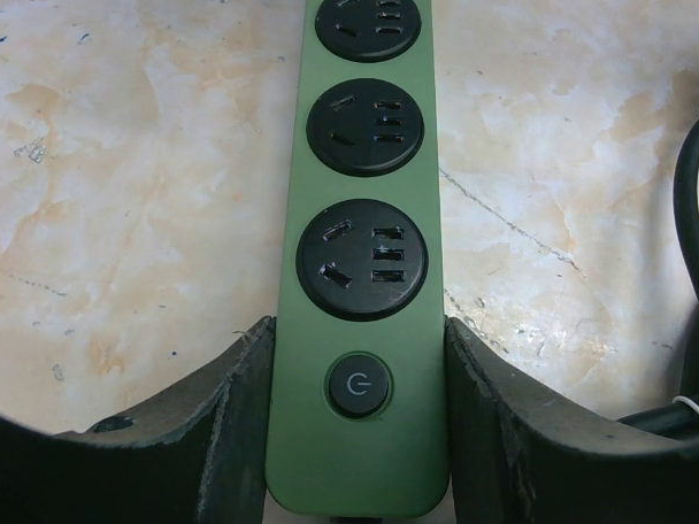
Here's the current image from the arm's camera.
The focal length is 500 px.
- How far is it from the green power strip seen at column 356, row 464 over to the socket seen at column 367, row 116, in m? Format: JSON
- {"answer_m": 0.101}
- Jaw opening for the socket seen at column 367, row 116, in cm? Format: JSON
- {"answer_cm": 3.6}
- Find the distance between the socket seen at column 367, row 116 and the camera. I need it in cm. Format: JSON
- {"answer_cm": 15.4}
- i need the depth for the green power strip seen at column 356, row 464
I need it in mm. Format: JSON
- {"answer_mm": 119}
